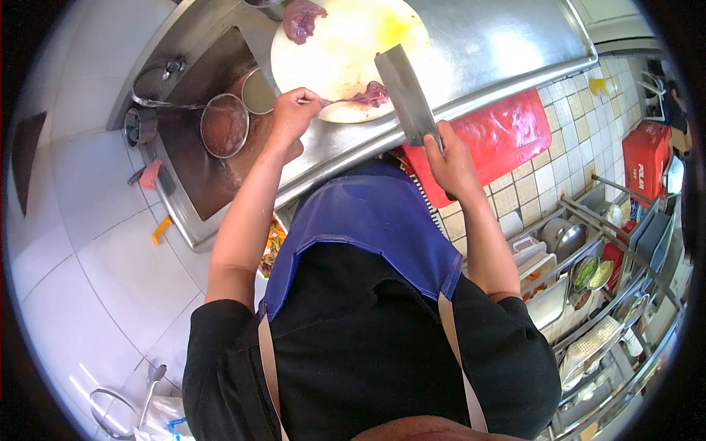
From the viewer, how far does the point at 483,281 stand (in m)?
0.357

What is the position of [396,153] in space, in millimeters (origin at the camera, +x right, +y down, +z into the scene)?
(171, -219, 873)

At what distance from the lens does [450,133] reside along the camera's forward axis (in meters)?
0.340

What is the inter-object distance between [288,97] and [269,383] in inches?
16.28

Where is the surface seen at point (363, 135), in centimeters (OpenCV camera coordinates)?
(2.6, -18.7, 56.3)

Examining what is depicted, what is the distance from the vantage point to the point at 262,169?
35.2 cm

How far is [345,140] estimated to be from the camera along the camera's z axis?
579 millimetres

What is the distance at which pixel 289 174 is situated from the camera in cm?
58.6

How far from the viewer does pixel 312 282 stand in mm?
233

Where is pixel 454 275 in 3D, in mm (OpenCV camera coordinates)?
(105, 69, 212)

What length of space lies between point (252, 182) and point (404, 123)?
0.985ft

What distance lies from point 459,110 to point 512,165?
50.1 centimetres

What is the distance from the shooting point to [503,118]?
2.283ft

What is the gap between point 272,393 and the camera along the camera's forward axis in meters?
0.128

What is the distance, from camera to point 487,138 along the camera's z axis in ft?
2.418
